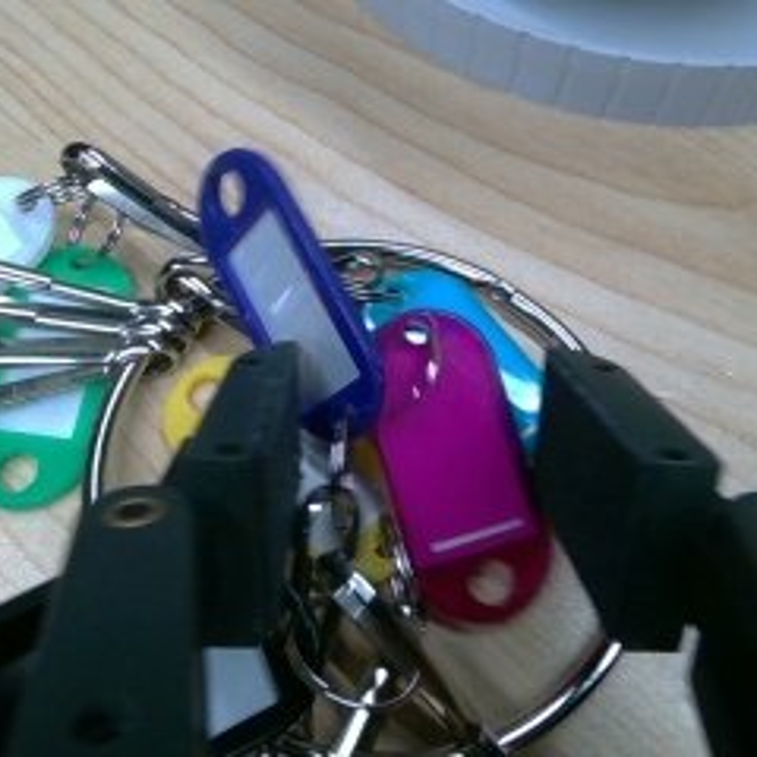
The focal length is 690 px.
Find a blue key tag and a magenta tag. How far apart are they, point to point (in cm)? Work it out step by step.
Blue key tag: pixel (269, 260), depth ≈ 9.7 cm
Magenta tag: pixel (452, 452), depth ≈ 10.3 cm
Difference in the image plane ≈ 3.8 cm
Depth difference = 10.3 − 9.7 = 0.6 cm
Distance = √(difference in the image plane² + depth difference²) = √(3.8² + 0.6²) = 3.8 cm
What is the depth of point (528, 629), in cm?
10.0
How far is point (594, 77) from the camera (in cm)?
13.7
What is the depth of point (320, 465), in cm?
9.6
